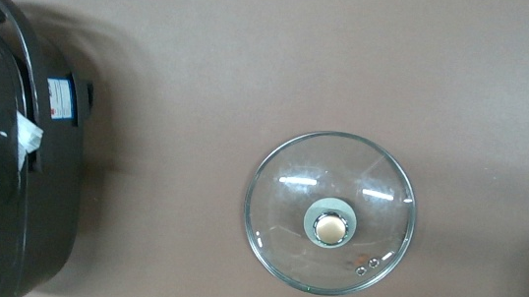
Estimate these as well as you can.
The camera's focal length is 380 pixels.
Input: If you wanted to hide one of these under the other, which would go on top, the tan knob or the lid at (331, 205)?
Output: the lid
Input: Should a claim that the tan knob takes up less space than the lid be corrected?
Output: no
